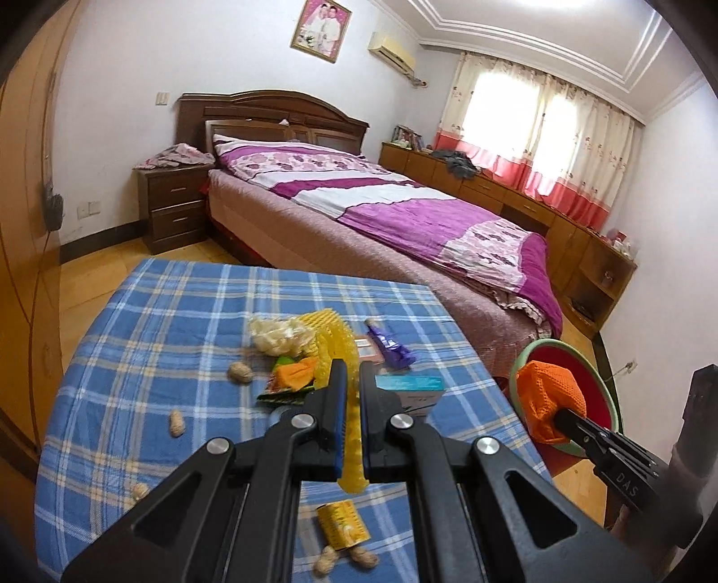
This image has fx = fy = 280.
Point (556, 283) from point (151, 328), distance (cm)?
About 318.4 cm, straight-line.
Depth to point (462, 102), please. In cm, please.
Looks like 267.8 cm.
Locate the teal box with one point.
(411, 388)
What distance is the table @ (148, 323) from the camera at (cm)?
Looks like 28.8 cm.
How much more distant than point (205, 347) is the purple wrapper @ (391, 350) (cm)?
It's 5.5 cm farther away.
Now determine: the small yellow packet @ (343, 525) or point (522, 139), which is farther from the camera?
Looks like point (522, 139).
